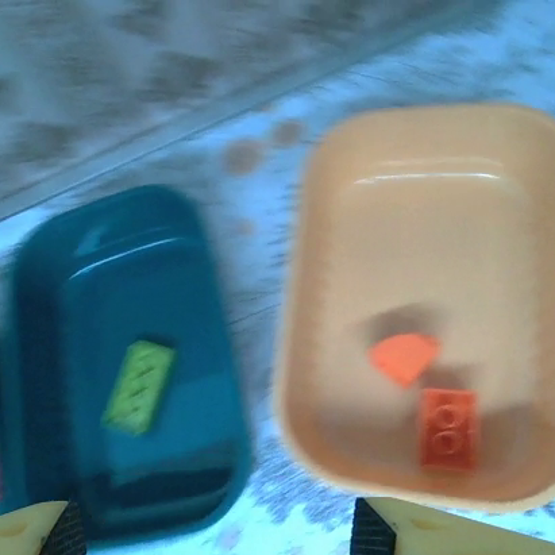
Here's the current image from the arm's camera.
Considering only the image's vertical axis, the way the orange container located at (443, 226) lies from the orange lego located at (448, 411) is up.
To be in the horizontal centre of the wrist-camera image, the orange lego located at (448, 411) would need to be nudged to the left.
